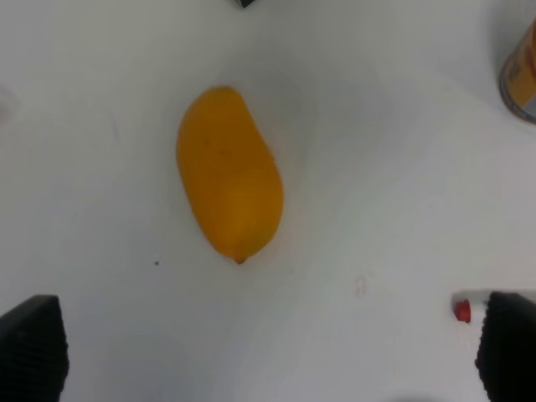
Relative to the gripper, is the mango on the left? Answer yes or no.
yes
fingertips to the mango, forward component along the gripper's pointing direction only? Measure in cm. Digits only.
20.5
